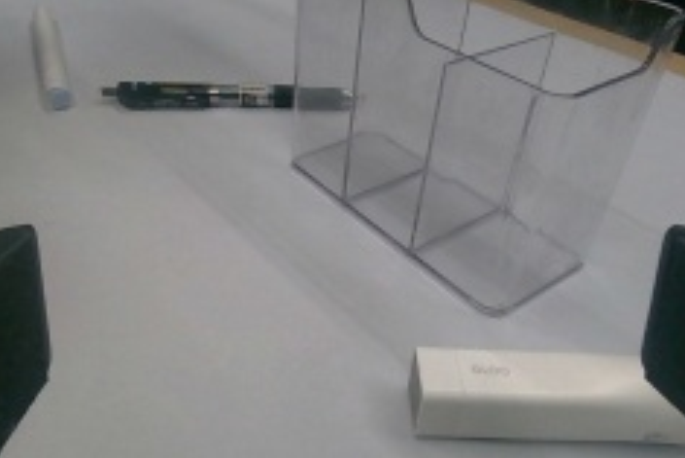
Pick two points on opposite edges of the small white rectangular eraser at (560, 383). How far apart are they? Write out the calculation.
Physical size ≈ 2.4 cm
Opposite edges: (559, 438), (562, 354)
Size in the image = √((562 - 559)² + (438 - 354)²) = 84 px
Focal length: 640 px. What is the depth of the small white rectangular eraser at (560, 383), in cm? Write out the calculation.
Depth = focal length × physical size / size in the image = 640 × 2.4 / 84 = 18.3 cm
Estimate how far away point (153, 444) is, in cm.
18.0
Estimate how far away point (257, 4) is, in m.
0.498
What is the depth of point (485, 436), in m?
0.180
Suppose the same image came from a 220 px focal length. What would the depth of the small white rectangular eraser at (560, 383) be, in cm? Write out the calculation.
Depth = focal length × physical size / size in the image = 220 × 2.4 / 84 = 6.3 cm
